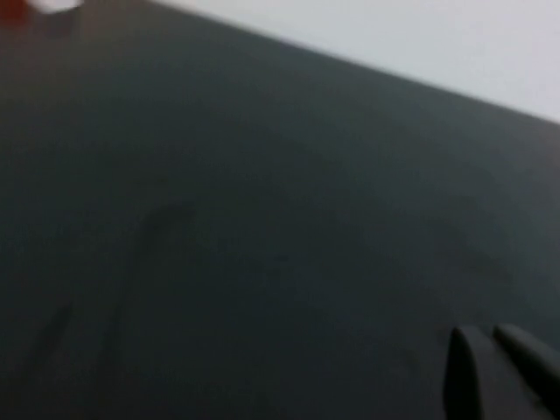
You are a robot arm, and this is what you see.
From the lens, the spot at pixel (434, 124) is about 58.7 centimeters away.
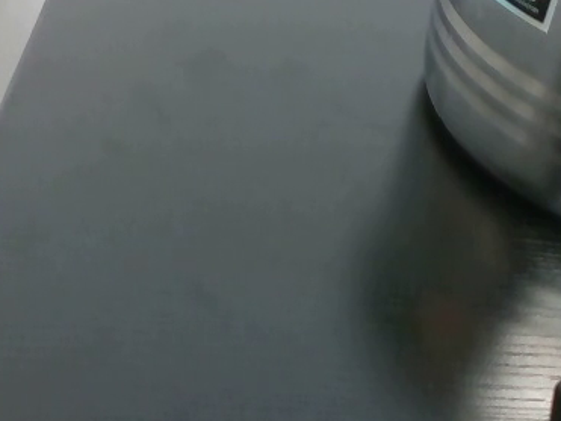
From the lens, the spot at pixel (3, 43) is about 68.5 centimeters away.
